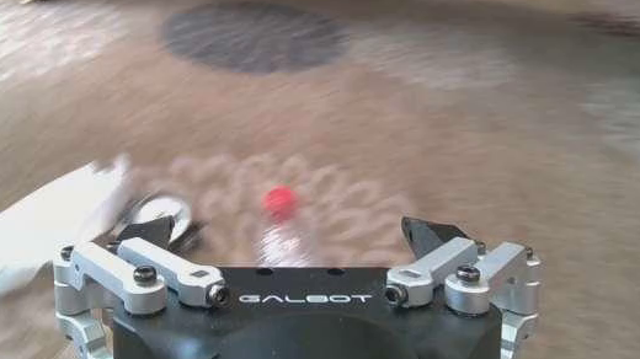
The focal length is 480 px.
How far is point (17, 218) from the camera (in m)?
0.47
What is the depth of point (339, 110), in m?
0.71
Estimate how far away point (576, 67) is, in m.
0.89
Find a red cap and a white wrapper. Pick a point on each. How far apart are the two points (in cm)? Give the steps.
Red cap: at (278, 204), depth ≈ 47.5 cm
White wrapper: at (26, 230), depth ≈ 46.3 cm
Difference in the image plane ≈ 24.6 cm
Depth difference = 47.5 − 46.3 = 1.2 cm
Total distance = √(difference in the image plane² + depth difference²) = √(24.6² + 1.2²) = 24.6 cm
